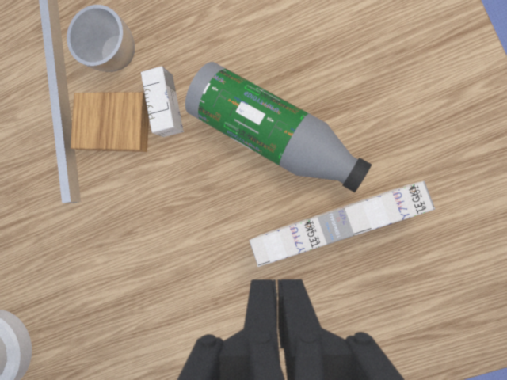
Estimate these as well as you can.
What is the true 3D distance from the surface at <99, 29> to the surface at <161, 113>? ~12.6 centimeters
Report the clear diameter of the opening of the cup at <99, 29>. ~5.5 centimeters
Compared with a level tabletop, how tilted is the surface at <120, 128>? ~0°
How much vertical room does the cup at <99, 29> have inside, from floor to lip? ~4.2 centimeters
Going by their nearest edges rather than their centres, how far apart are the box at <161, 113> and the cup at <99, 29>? ~2.4 centimeters
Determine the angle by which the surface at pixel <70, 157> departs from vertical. ~0°
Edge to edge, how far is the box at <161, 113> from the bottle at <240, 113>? ~1.8 centimeters
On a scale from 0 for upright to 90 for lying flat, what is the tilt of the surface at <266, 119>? ~88°
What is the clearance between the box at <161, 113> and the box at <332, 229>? ~13.7 centimeters
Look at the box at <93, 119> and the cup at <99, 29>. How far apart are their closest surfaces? ~2.1 centimeters
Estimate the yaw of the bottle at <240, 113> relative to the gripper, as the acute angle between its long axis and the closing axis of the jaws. ~32°
